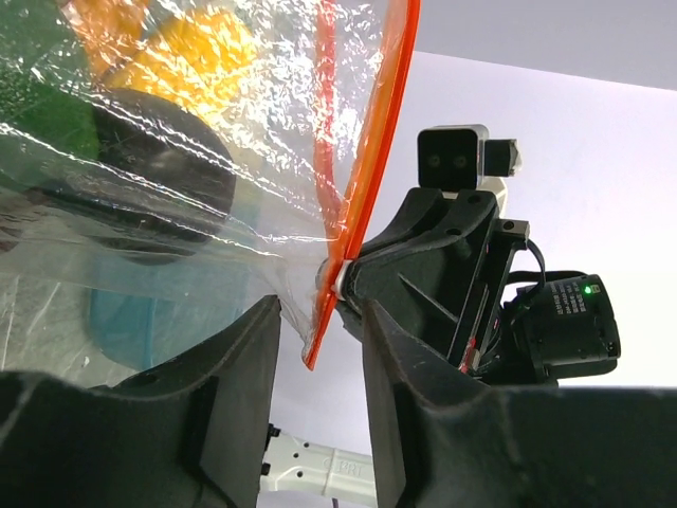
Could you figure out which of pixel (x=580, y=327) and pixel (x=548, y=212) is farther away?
pixel (x=548, y=212)
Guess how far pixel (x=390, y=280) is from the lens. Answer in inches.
6.9
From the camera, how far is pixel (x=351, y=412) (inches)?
32.5
